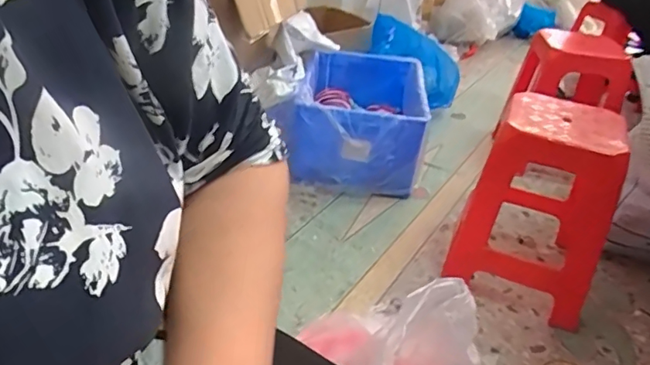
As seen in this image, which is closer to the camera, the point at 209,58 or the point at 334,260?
the point at 209,58

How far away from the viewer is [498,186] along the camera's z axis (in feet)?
4.769

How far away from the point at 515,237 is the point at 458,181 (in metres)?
0.252

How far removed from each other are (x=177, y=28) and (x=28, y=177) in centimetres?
10.8

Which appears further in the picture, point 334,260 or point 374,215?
point 374,215

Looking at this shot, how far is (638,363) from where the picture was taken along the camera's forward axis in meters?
1.263

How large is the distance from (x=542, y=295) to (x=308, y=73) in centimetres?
101.2

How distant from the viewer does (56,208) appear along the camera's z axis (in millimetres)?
193

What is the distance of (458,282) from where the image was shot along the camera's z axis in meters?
0.874

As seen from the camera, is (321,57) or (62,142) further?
(321,57)

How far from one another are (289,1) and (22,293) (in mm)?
1688

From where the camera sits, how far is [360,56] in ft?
6.287

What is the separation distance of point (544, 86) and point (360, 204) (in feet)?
2.706

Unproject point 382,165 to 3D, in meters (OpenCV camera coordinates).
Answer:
(0.177, -0.054, 1.582)

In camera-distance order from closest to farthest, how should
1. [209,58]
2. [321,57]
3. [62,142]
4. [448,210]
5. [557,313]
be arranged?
[62,142] → [209,58] → [557,313] → [448,210] → [321,57]

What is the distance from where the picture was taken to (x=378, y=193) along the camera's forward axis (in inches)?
65.44

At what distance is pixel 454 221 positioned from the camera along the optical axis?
1577 millimetres

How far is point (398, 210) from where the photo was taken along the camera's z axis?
165.6 centimetres

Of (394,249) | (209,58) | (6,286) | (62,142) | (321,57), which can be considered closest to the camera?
(6,286)

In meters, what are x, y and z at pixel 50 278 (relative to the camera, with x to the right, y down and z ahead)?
(-0.101, 0.035, 0.189)

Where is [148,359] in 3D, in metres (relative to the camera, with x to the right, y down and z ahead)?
(-0.103, 0.104, 0.302)

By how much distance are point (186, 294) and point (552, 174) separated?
1827 millimetres

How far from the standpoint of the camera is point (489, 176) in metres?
1.473
